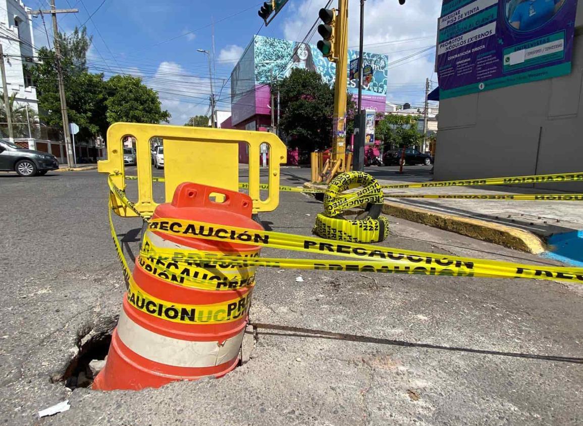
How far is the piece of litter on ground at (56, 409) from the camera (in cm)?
166.7
